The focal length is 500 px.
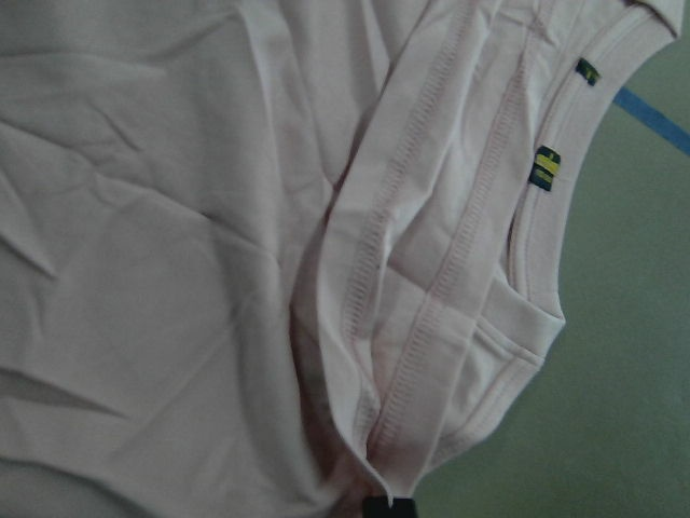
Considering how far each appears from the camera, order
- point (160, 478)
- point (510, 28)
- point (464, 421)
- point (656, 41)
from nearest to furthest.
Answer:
point (160, 478)
point (464, 421)
point (510, 28)
point (656, 41)

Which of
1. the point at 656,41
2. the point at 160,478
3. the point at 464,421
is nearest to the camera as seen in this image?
the point at 160,478

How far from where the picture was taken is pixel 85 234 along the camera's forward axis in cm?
15.4

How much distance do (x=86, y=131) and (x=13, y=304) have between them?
57 millimetres

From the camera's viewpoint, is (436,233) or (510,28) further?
(510,28)

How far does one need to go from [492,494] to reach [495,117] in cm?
14.8

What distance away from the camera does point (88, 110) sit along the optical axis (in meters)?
0.16

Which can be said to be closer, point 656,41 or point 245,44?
point 245,44

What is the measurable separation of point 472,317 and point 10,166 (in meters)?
0.16

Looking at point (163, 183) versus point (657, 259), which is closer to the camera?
point (163, 183)

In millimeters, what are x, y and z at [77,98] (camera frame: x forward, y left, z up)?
(156, 85, 50)

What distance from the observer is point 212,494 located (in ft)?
0.52

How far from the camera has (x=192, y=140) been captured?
0.17 metres

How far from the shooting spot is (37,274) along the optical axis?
15.0 cm

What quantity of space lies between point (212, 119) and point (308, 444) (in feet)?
0.37

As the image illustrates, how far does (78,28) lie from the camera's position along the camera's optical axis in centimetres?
15.8

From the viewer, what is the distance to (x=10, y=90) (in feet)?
0.49

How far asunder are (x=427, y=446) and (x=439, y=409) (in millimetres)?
13

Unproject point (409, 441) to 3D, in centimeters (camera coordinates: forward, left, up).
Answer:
(17.2, -2.2, -6.4)

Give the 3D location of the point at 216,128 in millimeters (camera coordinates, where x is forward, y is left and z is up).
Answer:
(168, 44, 43)

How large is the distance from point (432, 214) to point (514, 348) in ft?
0.20

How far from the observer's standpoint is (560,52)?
0.22 metres

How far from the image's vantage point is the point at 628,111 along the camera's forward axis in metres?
0.23
